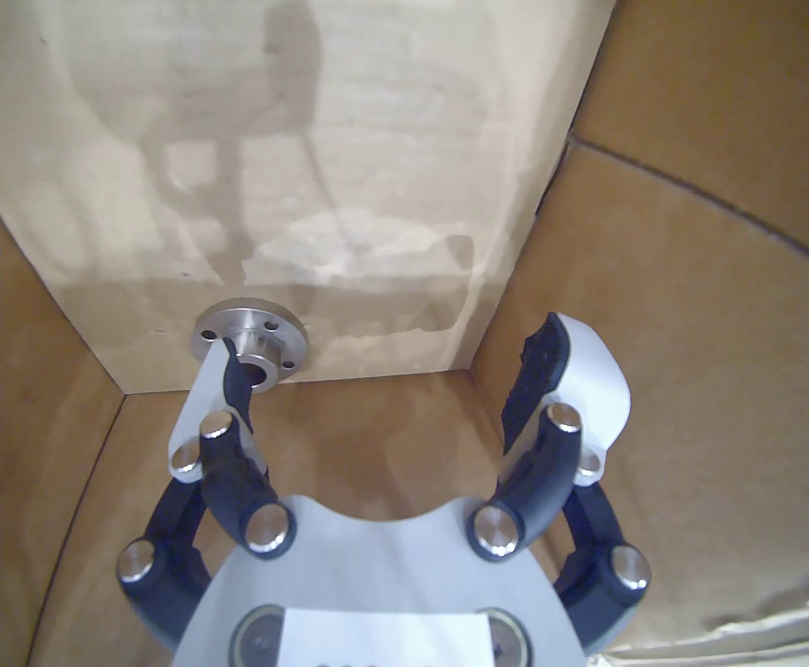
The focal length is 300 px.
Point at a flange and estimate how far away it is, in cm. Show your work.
Position in the image: (249, 335)
Edge pixels: (202, 312), (301, 368)
Apparent size = √((301 - 202)² + (368 - 312)²) = 114 px
Actual size ≈ 5.5 cm
Distance from the camera = focal length × actual size / apparent size = 300 × 5.5 / 114 = 14.5 cm
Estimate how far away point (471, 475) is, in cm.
15.6
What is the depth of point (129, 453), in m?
0.153
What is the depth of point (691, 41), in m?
0.076
